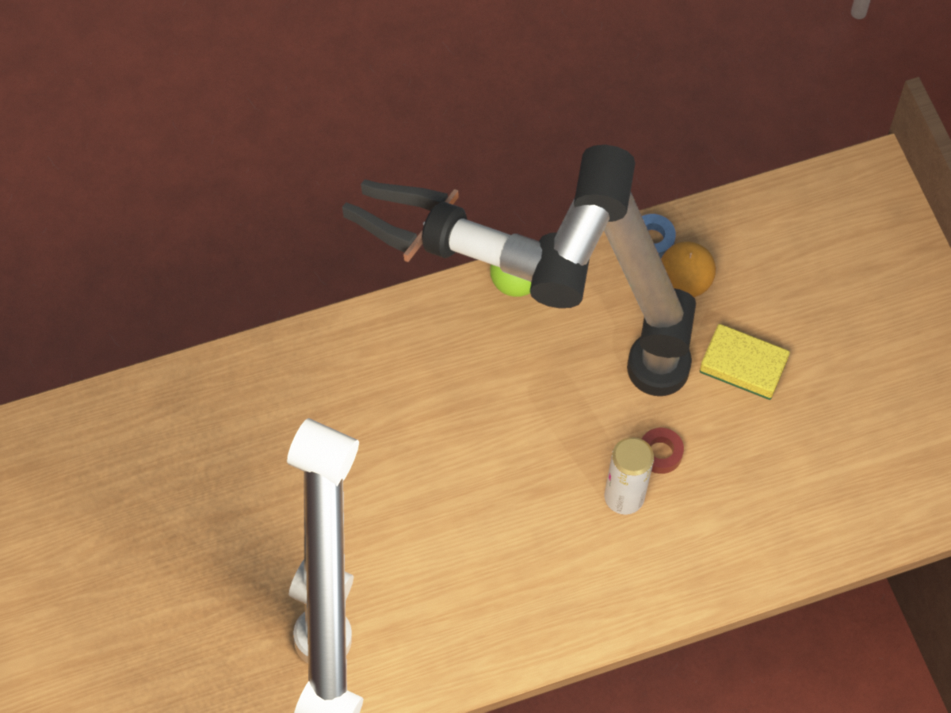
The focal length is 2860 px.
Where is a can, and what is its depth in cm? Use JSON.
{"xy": [628, 475], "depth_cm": 360.3}
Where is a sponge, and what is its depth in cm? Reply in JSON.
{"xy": [744, 361], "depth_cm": 379.2}
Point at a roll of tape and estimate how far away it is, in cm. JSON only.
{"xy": [672, 443], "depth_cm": 374.7}
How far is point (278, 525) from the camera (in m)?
3.693
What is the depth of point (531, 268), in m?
3.418
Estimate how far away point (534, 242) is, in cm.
343.2
